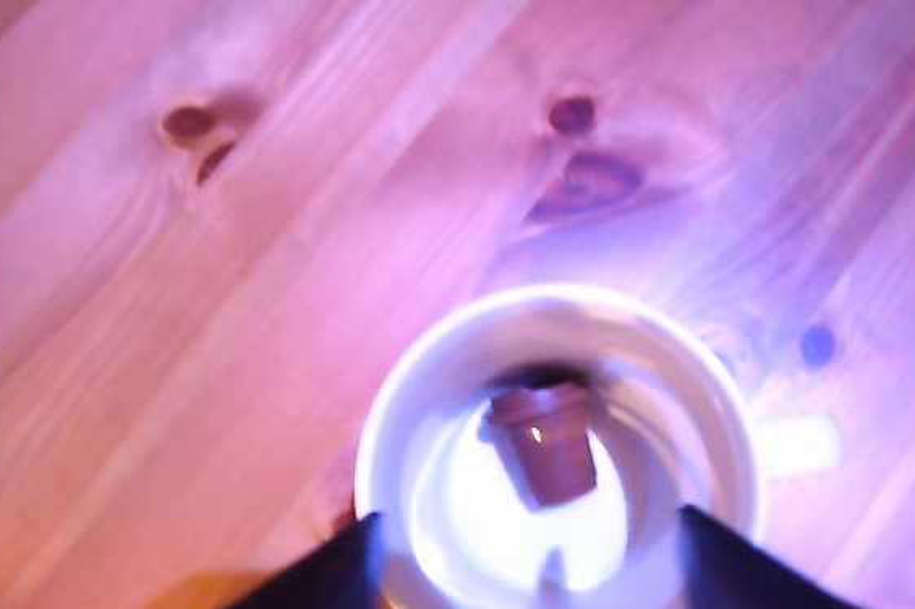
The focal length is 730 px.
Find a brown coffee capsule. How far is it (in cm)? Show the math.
Position in the image: (543, 420)
Opposite edges: (536, 389), (549, 503)
Apparent size = √((549 - 536)² + (503 - 389)²) = 115 px
Real size ≈ 3.2 cm
Distance = focal length · real size / apparent size = 730 · 3.2 / 115 = 20.3 cm
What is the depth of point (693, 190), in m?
0.24
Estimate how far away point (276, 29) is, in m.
0.25
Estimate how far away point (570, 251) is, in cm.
23.7
